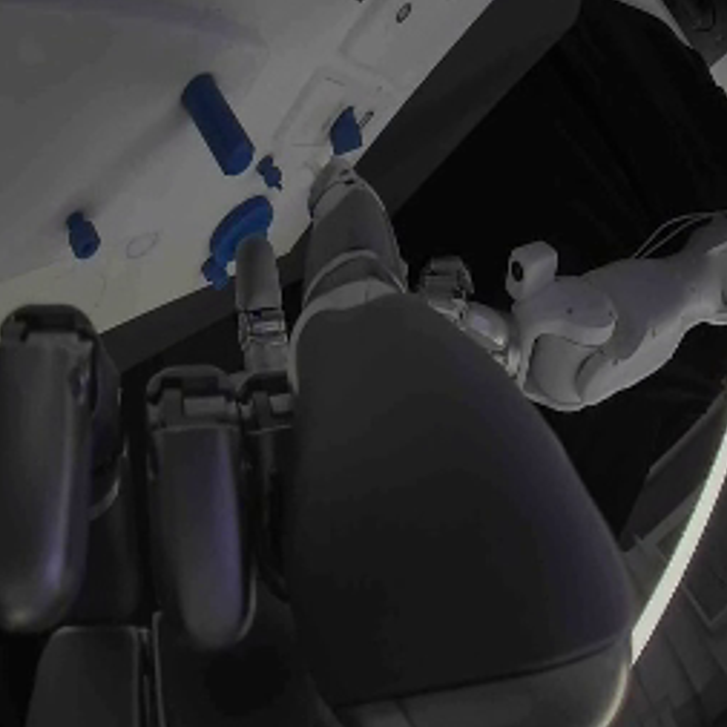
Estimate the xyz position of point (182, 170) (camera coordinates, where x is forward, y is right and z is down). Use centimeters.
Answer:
(19.4, -10.2, -8.6)

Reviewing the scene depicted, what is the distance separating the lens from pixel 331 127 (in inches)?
12.10

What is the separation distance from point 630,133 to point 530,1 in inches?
39.70

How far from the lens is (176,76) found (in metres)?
0.13

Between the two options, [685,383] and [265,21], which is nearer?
[265,21]

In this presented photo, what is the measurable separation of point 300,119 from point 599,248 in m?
1.09

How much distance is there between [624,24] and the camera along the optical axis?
3.483ft

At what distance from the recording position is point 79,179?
5.22 inches

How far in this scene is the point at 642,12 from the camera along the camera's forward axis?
1.06m

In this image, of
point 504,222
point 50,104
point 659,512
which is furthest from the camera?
point 659,512

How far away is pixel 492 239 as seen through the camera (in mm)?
1019

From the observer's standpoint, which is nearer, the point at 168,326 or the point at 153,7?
the point at 153,7

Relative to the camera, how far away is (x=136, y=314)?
1.011 feet

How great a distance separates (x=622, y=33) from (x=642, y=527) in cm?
224.9

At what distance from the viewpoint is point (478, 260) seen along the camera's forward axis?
101.7cm

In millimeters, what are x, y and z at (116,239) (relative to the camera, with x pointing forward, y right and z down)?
(186, -138, -54)

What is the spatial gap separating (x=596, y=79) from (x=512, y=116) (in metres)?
0.39

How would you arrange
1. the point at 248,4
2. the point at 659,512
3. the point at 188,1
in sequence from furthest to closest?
the point at 659,512, the point at 248,4, the point at 188,1

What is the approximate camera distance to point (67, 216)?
0.14 m

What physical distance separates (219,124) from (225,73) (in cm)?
3.0

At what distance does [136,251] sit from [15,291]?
0.09 meters

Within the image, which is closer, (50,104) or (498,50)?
(50,104)

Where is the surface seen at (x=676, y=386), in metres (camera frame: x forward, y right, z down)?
(1.190, 1.175, 0.086)
